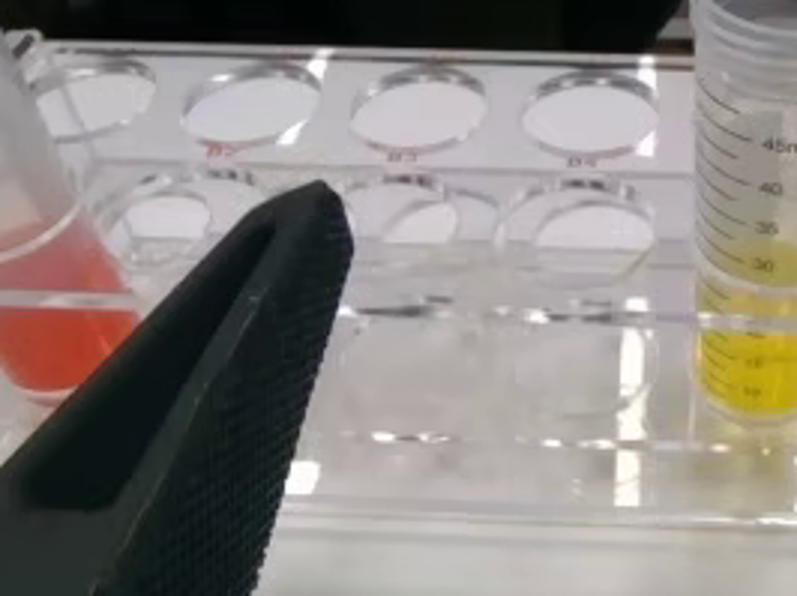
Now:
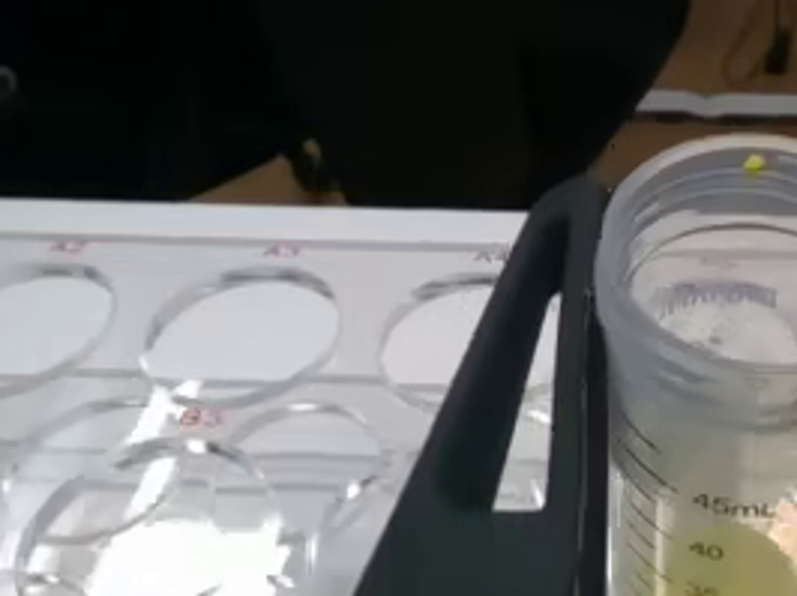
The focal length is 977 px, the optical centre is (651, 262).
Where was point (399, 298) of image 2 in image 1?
[527, 93]
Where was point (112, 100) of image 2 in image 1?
[181, 11]
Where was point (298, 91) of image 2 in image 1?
[352, 3]
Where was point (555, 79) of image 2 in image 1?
out of view
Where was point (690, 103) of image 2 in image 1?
hidden
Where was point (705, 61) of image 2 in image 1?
out of view
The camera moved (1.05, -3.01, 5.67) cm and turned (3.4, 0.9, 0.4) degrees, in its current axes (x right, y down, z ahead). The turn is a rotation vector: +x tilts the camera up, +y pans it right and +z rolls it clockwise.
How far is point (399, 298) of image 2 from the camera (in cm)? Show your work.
Match in image 1: (527, 93)
Lens distortion: small
Without the rotation = (527, 93) rotated by (-3.4, -0.9, -0.4) degrees = (512, 153)
Parallax in y = 153 - 298 = -145 px
Pixels from centre = 153 - 262 = -109 px
Depth = (focal length * move down - pixels from centre * move ahead) / parallax = (977 * (-3.01) - (-109) * 5.67) / (-145) = (-2940.77 - (-618.03)) / (-145) = -2322.74 / (-145) = 16.0 cm
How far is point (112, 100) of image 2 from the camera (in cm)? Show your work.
Match in image 1: (181, 11)
Lens distortion: small
Without the rotation = (181, 11) rotated by (-3.4, -0.9, -0.4) degrees = (167, 74)
Parallax in x = 167 - 112 = 55 px
Pixels from centre = 167 - 651 = -484 px
Depth = (focal length * move right - pixels from centre * move ahead) / parallax = (977 * 1.05 - (-484) * 5.67) / 55 = (1025.85 - (-2744.28)) / 55 = 3770.13 / 55 = 68.5 cm
